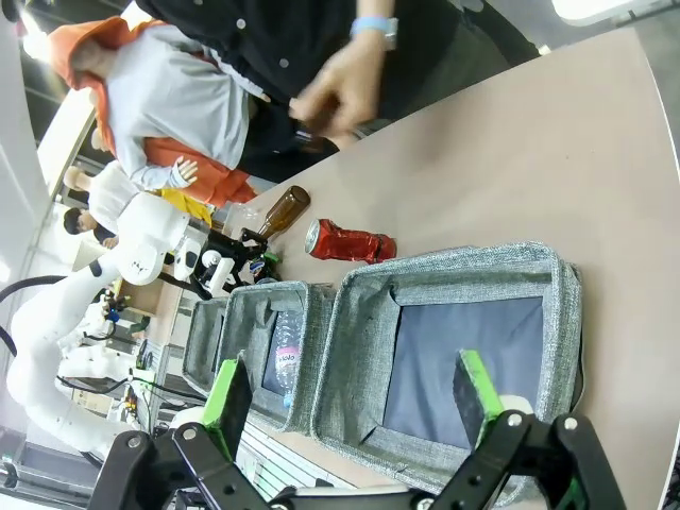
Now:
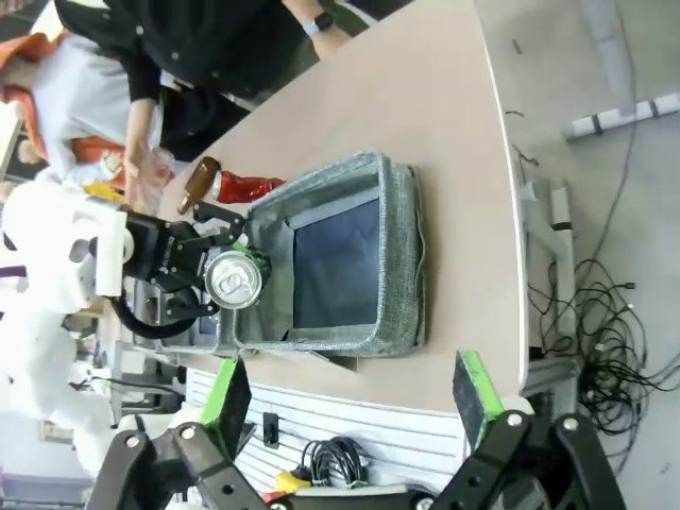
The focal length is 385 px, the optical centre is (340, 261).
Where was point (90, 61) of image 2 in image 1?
[172, 56]
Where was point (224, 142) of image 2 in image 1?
[317, 173]
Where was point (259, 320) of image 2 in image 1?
[343, 408]
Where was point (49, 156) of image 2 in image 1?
[117, 152]
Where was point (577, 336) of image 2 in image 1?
hidden
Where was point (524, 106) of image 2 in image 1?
hidden
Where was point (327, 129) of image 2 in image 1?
[455, 185]
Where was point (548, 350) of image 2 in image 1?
hidden
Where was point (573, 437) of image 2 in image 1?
on the gripper
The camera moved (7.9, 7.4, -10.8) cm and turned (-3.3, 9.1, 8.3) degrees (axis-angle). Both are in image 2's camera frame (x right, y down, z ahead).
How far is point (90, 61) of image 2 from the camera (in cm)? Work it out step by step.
Match in image 1: (172, 56)
Lens distortion: too large to triangulate
Depth: about 100.1 cm
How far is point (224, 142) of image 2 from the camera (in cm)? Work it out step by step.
Match in image 1: (317, 173)
Lens distortion: too large to triangulate
Depth: about 93.5 cm
